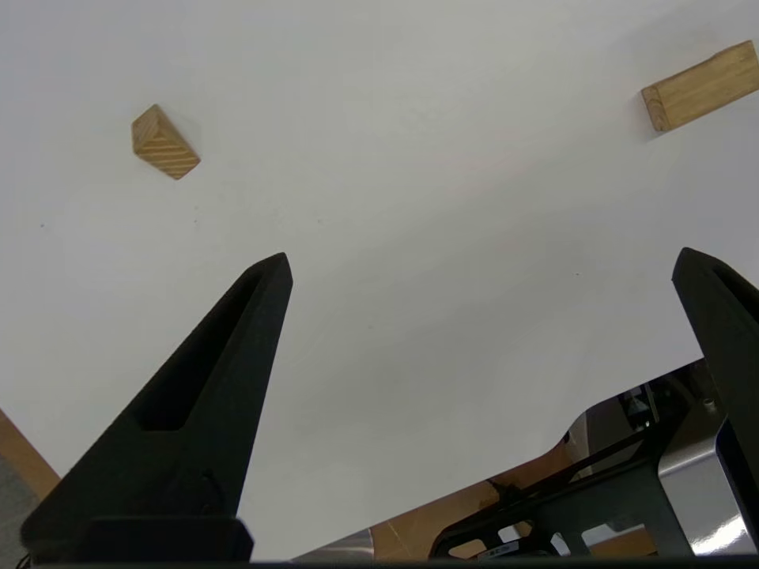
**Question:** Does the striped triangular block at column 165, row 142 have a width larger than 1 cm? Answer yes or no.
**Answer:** Yes

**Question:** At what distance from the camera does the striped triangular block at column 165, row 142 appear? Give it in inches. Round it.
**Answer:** 14 in

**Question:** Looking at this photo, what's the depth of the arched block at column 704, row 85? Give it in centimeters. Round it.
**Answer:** 31 cm

